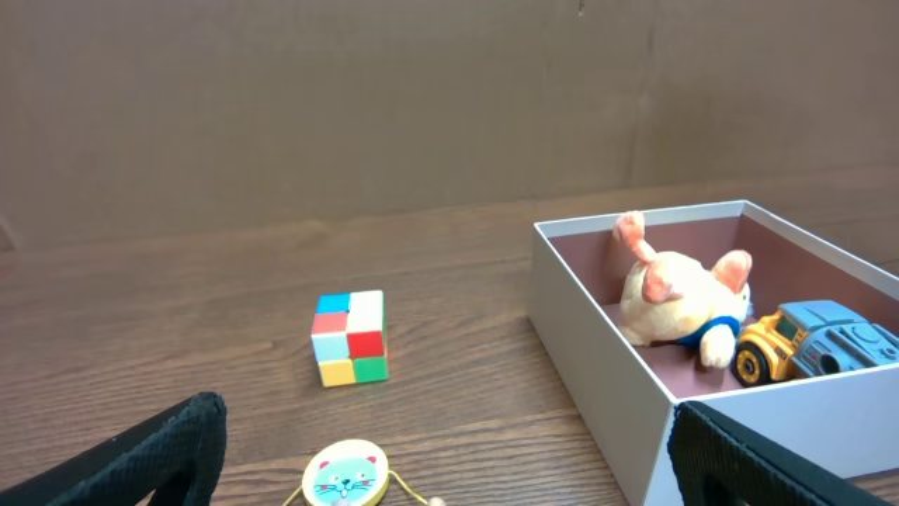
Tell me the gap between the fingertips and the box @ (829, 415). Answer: 229 mm, roughly.
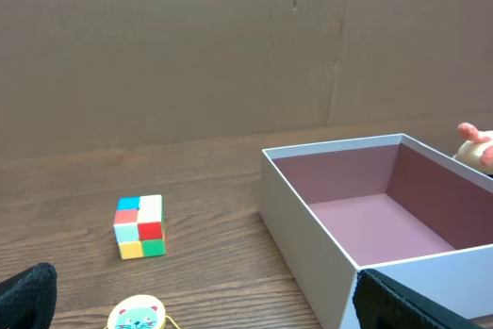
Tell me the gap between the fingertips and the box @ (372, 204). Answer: 387 mm, roughly.
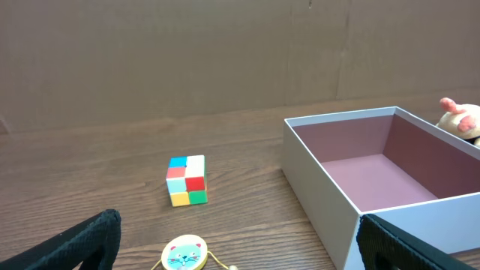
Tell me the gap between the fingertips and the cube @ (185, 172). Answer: 239 mm, roughly.
